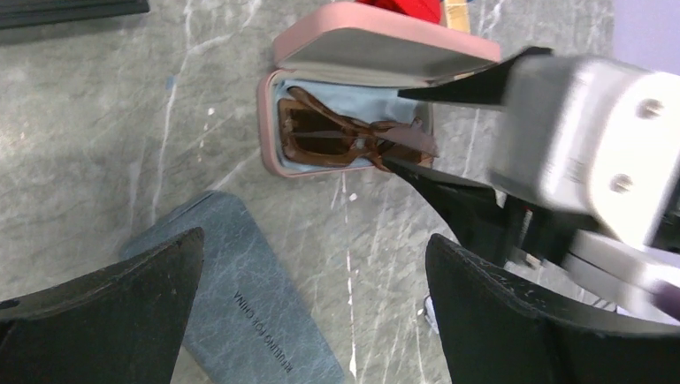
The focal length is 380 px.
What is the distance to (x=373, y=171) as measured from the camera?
1.040ft

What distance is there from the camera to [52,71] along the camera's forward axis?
17.9 centimetres

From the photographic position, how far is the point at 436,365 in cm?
38.8

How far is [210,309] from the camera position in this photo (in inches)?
7.88

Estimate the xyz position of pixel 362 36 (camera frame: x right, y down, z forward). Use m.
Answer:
(0.012, -0.082, 0.202)

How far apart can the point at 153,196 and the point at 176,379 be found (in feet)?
0.366

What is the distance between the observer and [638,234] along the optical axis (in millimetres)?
117

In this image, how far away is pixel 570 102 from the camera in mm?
98

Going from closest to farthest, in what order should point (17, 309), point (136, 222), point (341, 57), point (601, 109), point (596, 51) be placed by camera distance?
1. point (17, 309)
2. point (601, 109)
3. point (136, 222)
4. point (341, 57)
5. point (596, 51)

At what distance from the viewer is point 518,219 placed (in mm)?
171

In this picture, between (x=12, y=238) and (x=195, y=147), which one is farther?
(x=195, y=147)

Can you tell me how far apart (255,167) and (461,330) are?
0.177 m

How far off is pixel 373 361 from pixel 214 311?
0.182 metres

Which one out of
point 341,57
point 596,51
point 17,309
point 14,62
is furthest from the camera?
point 596,51

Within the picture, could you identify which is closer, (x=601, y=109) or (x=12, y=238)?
(x=601, y=109)

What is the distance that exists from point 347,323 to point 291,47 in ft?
0.699

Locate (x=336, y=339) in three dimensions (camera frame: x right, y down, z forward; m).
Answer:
(-0.003, 0.117, 0.303)

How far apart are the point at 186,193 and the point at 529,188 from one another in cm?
18.4

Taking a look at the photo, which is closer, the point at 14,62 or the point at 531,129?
the point at 531,129

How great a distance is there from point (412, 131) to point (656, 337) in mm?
277

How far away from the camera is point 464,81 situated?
0.204 meters

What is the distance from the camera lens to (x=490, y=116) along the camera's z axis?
42.4 centimetres

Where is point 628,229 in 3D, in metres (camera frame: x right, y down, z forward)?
(0.086, 0.011, 0.115)
